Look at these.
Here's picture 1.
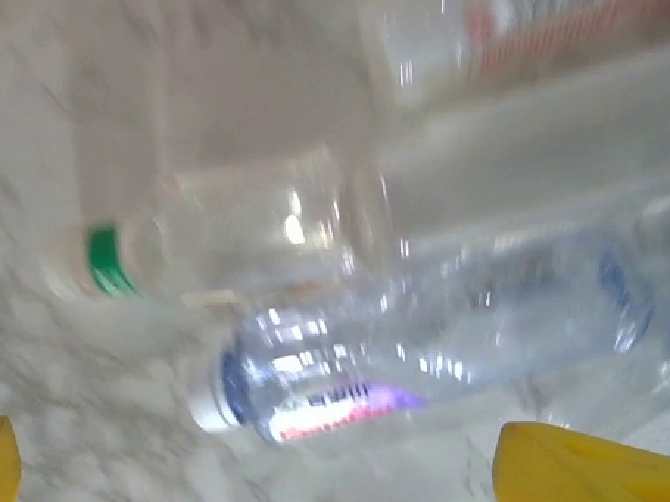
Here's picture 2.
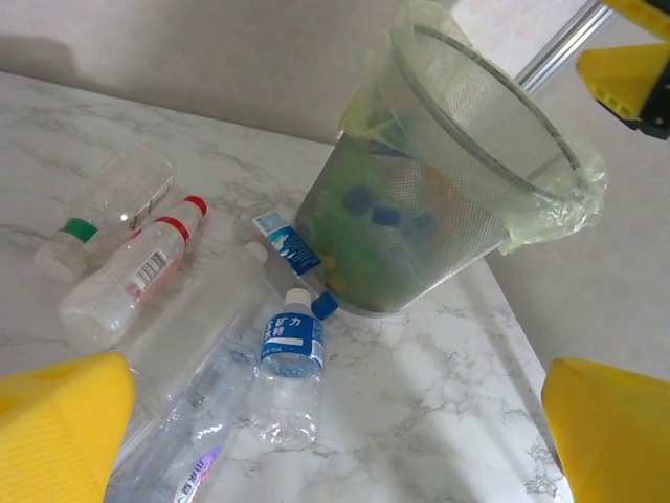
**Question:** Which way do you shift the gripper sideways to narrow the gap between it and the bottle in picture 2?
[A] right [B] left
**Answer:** [B]

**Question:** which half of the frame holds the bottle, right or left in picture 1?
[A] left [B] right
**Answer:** [B]

